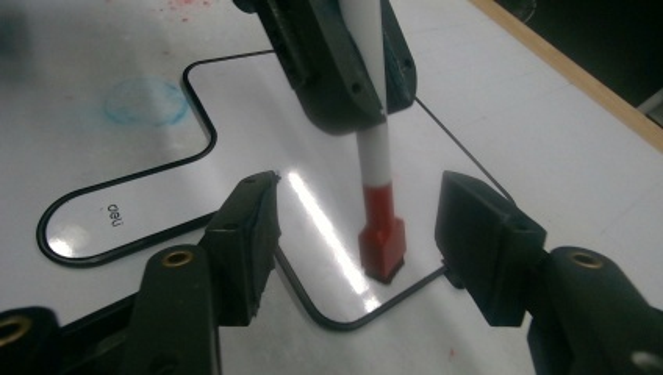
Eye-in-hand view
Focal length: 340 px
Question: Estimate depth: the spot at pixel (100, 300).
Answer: 143 mm, roughly.

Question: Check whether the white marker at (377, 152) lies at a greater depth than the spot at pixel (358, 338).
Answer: Nope

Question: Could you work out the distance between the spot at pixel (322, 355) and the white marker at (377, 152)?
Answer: That's roughly 101 mm.

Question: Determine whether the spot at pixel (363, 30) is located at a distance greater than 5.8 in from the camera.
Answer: Nope

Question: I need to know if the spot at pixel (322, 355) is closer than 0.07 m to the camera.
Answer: Nope

